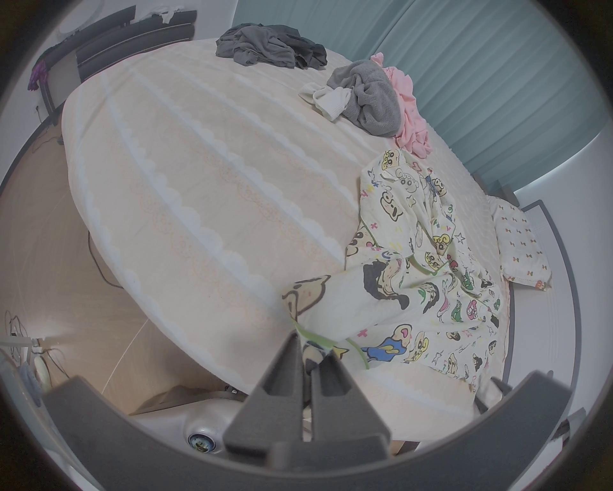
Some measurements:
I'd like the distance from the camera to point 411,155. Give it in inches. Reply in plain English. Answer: From the viewpoint of this photo, point 411,155 is 9.5 inches away.
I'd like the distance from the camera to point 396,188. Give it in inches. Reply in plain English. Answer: From the viewpoint of this photo, point 396,188 is 9.3 inches away.
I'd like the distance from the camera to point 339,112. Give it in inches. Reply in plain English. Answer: From the viewpoint of this photo, point 339,112 is 9.8 inches away.
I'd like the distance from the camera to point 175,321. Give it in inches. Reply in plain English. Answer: From the viewpoint of this photo, point 175,321 is 4.1 inches away.
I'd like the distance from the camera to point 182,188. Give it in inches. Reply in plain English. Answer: From the viewpoint of this photo, point 182,188 is 5.2 inches away.
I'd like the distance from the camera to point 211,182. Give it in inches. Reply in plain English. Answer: From the viewpoint of this photo, point 211,182 is 5.7 inches away.
